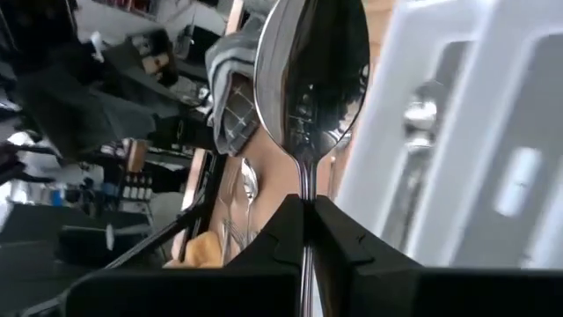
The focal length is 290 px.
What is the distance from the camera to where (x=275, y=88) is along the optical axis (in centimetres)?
9.8

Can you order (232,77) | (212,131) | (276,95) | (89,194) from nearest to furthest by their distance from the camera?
(276,95) → (232,77) → (212,131) → (89,194)

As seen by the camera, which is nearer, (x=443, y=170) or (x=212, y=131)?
(x=443, y=170)

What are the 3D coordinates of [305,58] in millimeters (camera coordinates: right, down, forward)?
(8, -33, 95)

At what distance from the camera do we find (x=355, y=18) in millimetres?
94

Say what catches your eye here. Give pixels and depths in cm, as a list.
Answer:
- spoon (310, 84): 9.7 cm

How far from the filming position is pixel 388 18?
279 millimetres

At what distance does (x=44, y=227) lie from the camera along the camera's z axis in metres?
2.864

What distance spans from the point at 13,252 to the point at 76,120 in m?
3.554

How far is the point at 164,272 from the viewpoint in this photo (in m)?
0.035

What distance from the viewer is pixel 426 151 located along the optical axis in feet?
0.669

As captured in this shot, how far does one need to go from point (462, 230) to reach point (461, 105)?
8.1 cm

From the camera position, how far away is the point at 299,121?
99 millimetres

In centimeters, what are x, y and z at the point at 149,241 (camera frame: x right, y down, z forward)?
(-24.3, 15.2, 52.6)

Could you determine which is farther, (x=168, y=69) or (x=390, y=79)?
(x=168, y=69)

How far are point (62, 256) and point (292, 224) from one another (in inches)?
128.27

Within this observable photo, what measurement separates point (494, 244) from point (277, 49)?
0.180 m

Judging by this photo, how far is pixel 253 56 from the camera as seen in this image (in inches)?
15.66
